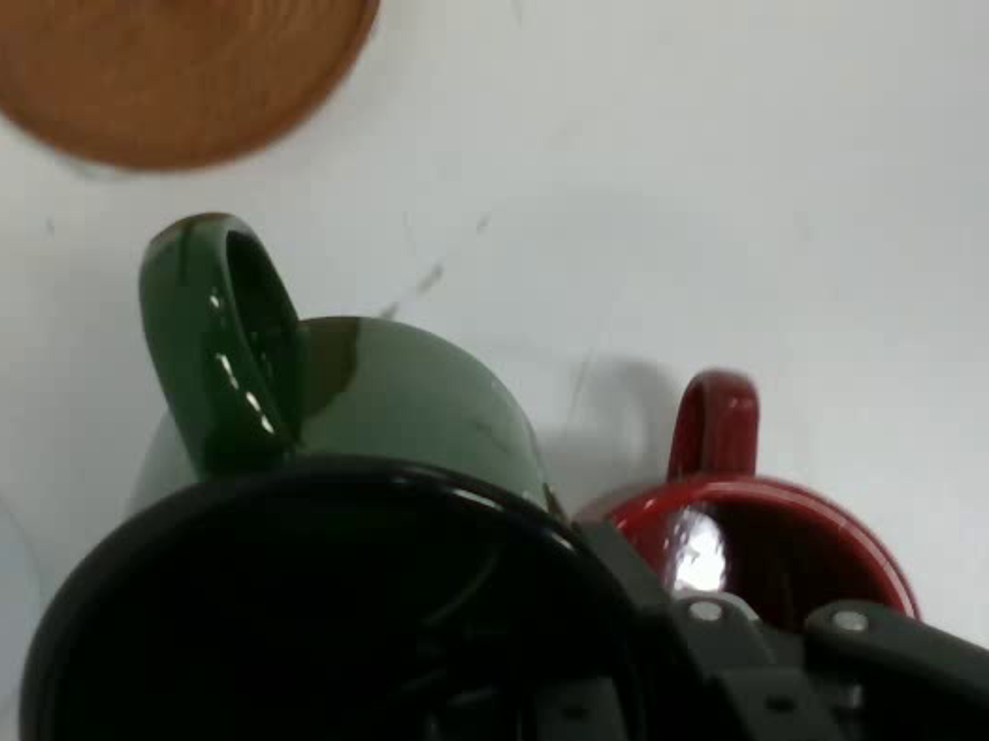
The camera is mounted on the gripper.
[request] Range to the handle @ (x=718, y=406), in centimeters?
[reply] Depth: 34.5 cm.
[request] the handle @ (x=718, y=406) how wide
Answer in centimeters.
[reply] Somewhere near 2.4 cm.
